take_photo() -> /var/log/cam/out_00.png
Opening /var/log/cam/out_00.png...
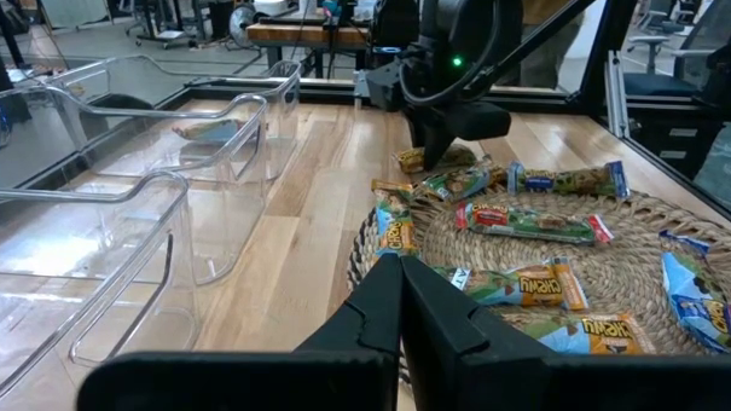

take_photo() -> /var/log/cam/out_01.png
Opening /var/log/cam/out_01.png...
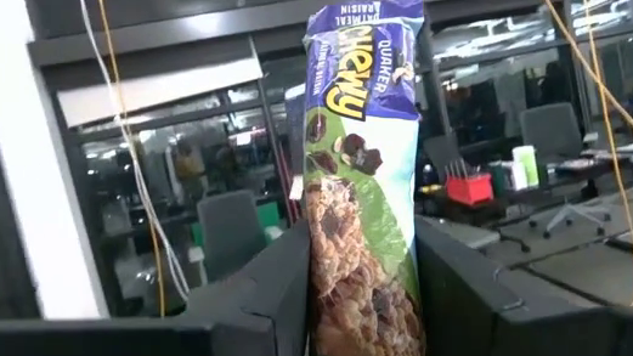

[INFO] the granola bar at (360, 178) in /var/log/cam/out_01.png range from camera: 4 inches
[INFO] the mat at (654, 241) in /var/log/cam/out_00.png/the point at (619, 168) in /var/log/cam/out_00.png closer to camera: the mat at (654, 241) in /var/log/cam/out_00.png
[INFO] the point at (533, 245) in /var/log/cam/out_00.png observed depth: 14 inches
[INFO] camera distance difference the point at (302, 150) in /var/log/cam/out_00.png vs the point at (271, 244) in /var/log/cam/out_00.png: 7 inches
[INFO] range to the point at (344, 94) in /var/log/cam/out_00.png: 28 inches
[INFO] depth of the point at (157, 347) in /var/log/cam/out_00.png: 10 inches
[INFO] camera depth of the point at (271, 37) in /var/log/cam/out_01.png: 118 inches
